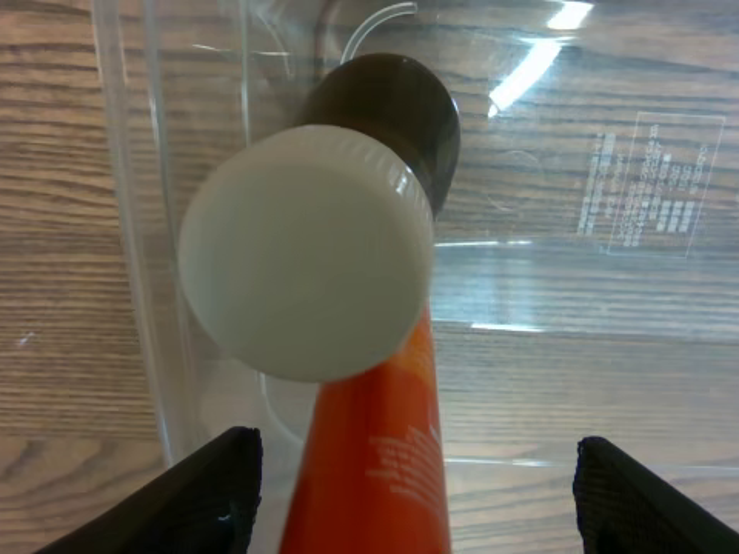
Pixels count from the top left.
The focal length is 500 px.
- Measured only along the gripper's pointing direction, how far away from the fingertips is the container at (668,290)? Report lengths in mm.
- ~93 millimeters
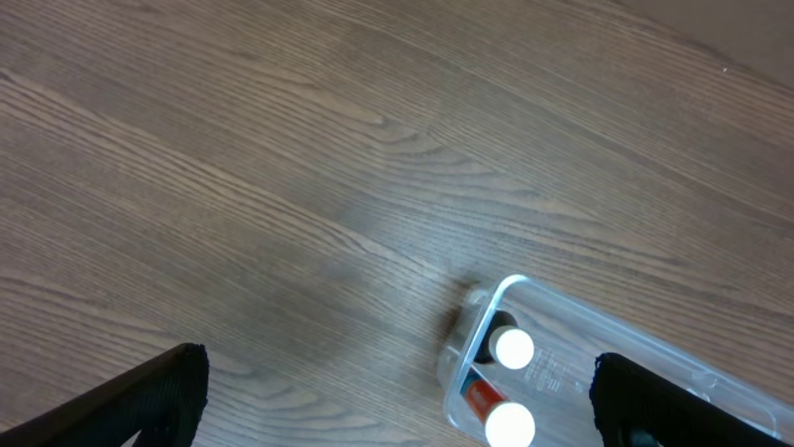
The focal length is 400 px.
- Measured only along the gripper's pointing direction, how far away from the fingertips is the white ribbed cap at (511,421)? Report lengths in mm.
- ~115 millimeters
